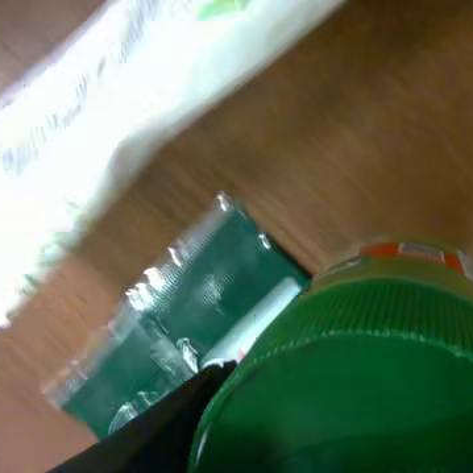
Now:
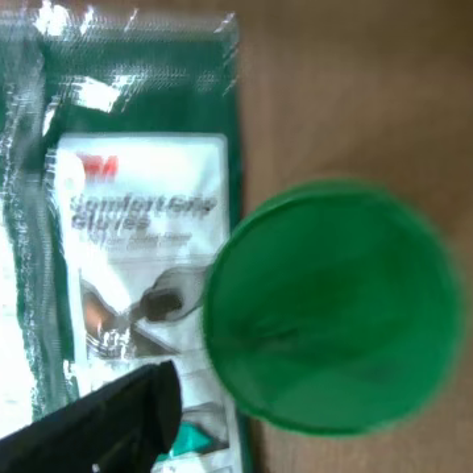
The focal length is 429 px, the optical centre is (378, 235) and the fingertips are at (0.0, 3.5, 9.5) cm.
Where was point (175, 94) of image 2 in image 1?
[238, 277]
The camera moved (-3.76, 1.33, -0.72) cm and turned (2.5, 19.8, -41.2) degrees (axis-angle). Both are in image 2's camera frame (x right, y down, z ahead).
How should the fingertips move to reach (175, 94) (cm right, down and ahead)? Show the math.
In image 1: (238, 277)
Lens distortion: small
With the camera's turn undone = (238, 277) rotated by (-2.5, -19.8, 41.2) degrees = (60, 123)
Shift in x = 60 - 175 = -115 px
Pixels from centre = 60 - 378 = -318 px
Depth = (focal length * move right - pixels from centre * move ahead) / shift = (429 * (-3.76) - (-318) * (-0.72)) / (-115) = (-1613.04 - 228.96) / (-115) = -1842 / (-115) = 16.0 cm
Right of the camera = (x - centre x) * depth / focal length = (175 - 378) * 16.0 / 429 = -7.6 cm
Down from the camera = (y - centre y) * depth / focal length = (94 - 235) * 16.0 / 429 = -5.3 cm
Offset = (right, down, depth) - fingertips = (-7.6, -5.3, 16.0) - (0.0, 3.5, 9.5) = (-7.6, -8.8, 6.5) cm
Would the fingertips close on that exact spot? no
